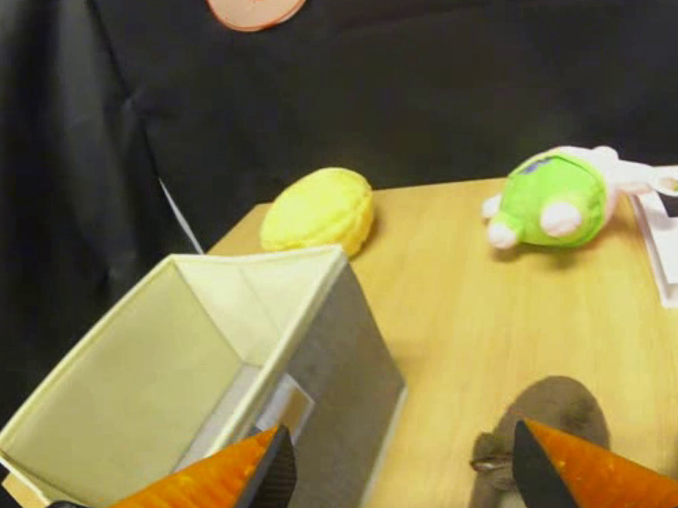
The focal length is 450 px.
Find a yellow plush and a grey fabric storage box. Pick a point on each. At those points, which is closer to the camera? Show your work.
Yellow plush: pixel (318, 212), depth ≈ 56.1 cm
Grey fabric storage box: pixel (330, 379), depth ≈ 25.8 cm
Compare the depths: 25.8 < 56.1
Closer: grey fabric storage box
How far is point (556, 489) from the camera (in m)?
0.098
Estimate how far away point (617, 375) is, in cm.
32.4
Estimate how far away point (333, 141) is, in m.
0.845
